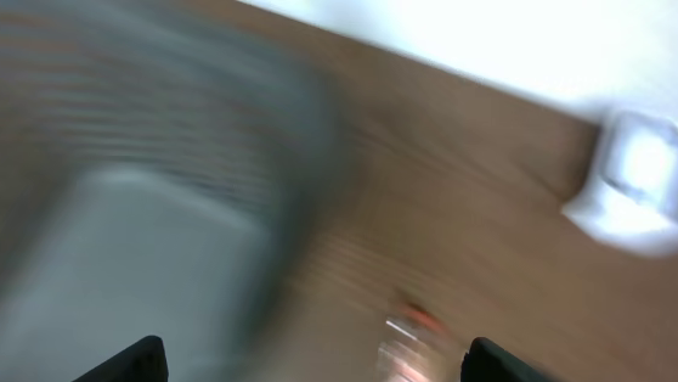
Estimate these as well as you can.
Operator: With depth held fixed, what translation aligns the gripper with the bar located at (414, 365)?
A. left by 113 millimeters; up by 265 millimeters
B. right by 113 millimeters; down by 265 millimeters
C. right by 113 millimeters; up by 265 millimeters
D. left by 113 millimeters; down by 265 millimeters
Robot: B.
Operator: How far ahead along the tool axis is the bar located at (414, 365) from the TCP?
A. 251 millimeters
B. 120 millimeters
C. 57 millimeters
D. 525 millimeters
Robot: A.
